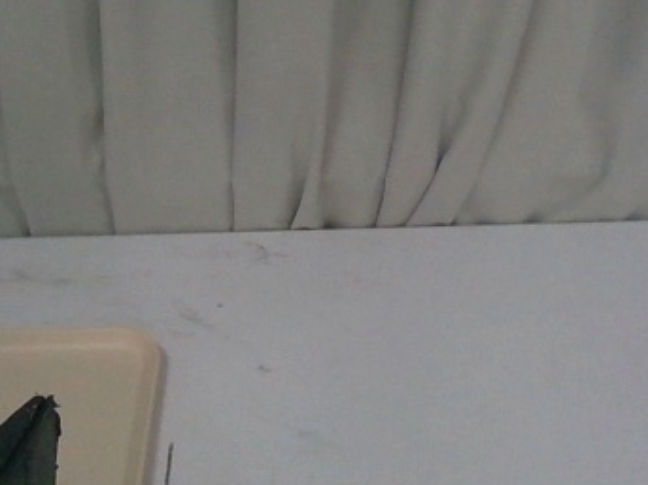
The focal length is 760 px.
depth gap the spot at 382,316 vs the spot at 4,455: 47.1 centimeters
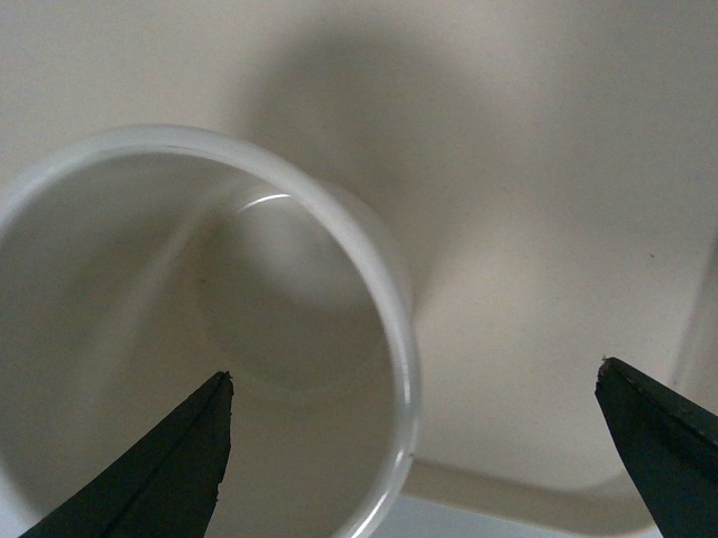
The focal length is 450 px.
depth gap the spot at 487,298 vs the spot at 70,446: 5.9 centimeters
